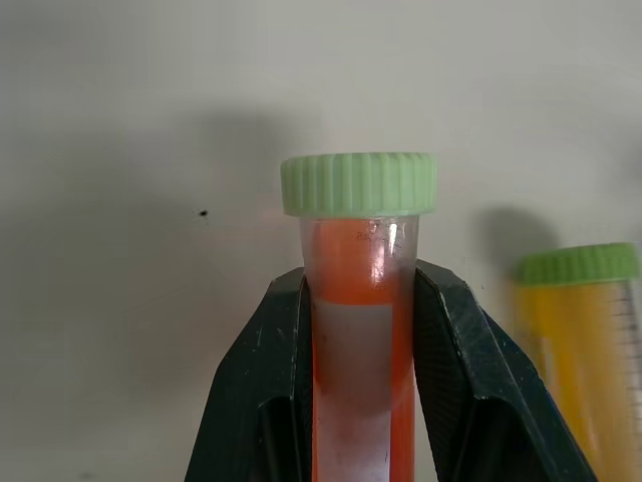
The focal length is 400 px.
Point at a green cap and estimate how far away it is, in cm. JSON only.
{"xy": [359, 185], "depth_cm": 7.5}
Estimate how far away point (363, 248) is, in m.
0.079
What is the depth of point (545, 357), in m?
0.137
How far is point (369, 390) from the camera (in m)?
0.083
